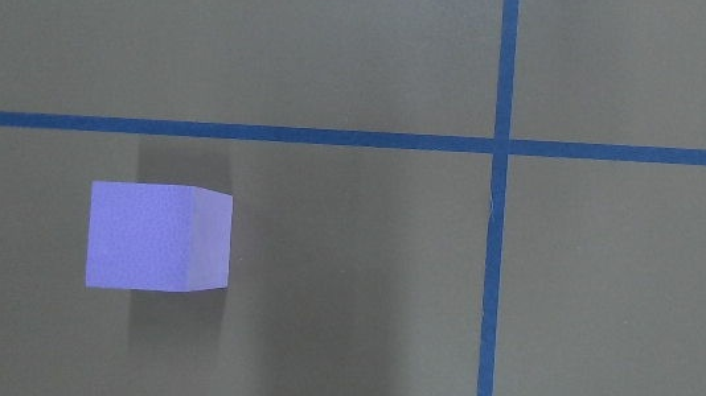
> Depth reading at the purple block seen at [157, 236]?
Close to 0.347 meters.
> Jaw opening for the purple block seen at [157, 236]?
Maybe 0.081 meters.
